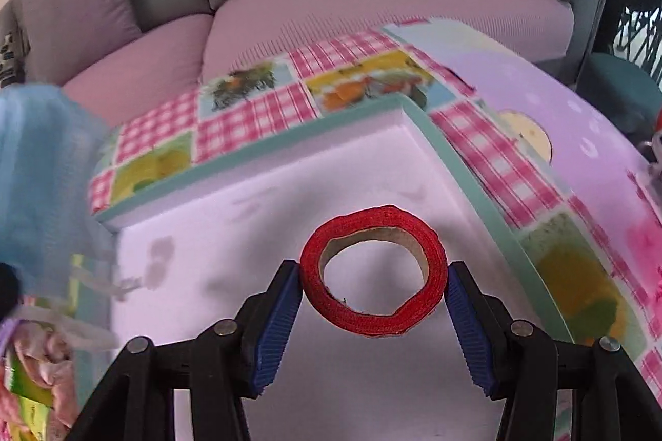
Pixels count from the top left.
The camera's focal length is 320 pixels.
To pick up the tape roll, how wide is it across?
About 5.3 centimeters

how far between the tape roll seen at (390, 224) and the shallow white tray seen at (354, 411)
About 10.1 centimeters

